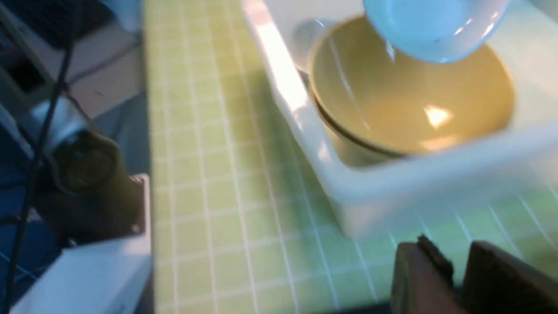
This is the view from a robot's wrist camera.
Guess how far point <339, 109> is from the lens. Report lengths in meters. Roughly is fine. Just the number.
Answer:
0.49
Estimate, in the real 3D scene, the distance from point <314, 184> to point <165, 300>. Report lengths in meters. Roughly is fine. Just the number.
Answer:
0.20
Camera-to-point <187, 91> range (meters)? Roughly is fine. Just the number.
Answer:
0.62
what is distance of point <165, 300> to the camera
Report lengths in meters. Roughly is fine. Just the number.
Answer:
0.44
